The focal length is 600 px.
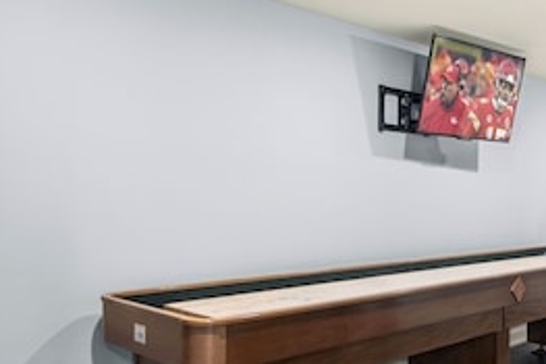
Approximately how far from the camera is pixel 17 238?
244cm

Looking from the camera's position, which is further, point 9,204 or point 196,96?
point 196,96

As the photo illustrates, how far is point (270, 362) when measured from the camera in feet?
7.47

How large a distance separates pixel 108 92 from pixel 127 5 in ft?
1.39

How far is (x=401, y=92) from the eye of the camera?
4175 mm

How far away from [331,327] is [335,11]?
6.50ft

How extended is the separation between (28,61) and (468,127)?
2973mm

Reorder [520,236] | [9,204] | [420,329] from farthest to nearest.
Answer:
[520,236]
[420,329]
[9,204]

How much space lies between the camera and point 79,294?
8.58 ft

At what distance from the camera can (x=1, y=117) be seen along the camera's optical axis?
2413 millimetres

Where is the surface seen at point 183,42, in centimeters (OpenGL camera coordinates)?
(-44, 68, -300)

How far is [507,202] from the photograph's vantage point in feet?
16.7

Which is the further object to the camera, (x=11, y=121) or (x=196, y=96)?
(x=196, y=96)

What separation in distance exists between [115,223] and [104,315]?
1.34ft

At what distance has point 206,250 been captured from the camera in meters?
3.07

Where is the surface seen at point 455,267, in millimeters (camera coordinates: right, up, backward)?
(1208, -565, -3966)

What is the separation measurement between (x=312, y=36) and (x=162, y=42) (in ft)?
3.46

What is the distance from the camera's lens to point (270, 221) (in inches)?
133

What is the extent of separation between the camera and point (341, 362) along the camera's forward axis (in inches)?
100

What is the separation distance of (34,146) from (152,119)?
1.88ft

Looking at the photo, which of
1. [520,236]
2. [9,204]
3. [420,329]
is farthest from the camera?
[520,236]

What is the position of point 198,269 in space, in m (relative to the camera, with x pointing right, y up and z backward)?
(-0.38, -0.44, -3.04)
